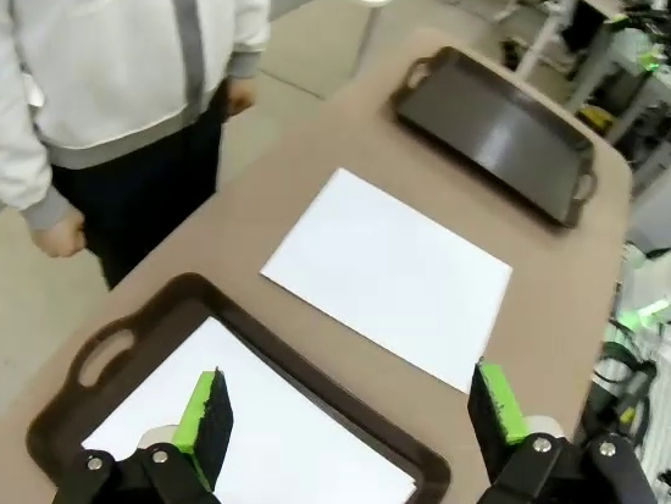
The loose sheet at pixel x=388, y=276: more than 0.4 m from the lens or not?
Yes.
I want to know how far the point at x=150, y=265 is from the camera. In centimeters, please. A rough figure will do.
51
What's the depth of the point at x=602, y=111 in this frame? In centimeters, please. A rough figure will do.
225
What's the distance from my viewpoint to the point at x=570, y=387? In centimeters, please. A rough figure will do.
55
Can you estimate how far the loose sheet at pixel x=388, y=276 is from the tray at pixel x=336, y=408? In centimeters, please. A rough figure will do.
19
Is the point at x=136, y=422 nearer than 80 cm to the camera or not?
Yes.
